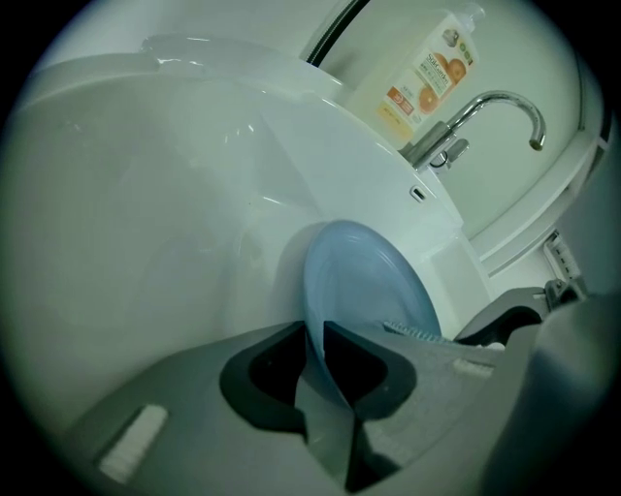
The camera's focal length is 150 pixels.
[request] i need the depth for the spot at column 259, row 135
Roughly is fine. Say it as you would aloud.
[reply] Five inches
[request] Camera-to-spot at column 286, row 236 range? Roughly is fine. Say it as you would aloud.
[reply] Six inches
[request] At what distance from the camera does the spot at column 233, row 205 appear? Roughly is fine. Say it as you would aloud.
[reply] Five inches
